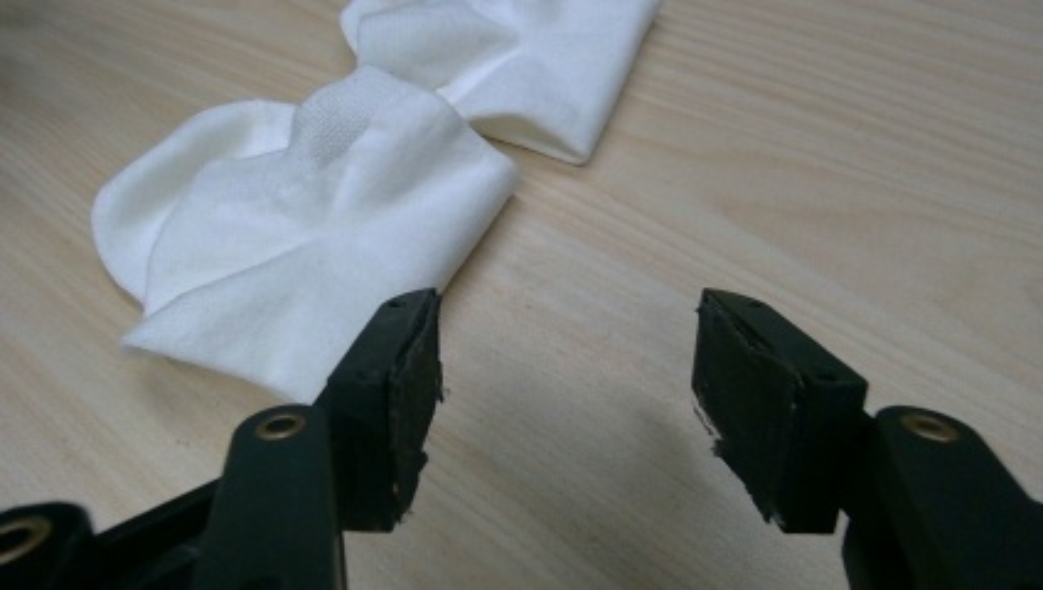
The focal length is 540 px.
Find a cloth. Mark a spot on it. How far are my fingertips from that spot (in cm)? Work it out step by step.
Where the fingertips would meet: at (562, 325), depth: about 11.2 cm
Cloth: at (291, 215), depth: about 13.3 cm
Forward = object depth - fingertip depth = 13.3 - 11.2 = 2.1 cm
Right of the fingertips: about -6.6 cm
Down from the fingertips: about -2.6 cm
Straight-line distance = sqrt(forward^2 + right^2 + down^2) = sqrt(2.1^2 + (-6.6)^2 + (-2.6)^2) = 7.4 cm
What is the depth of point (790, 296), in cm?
13.3
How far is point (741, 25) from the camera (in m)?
0.190
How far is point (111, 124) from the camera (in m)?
0.178
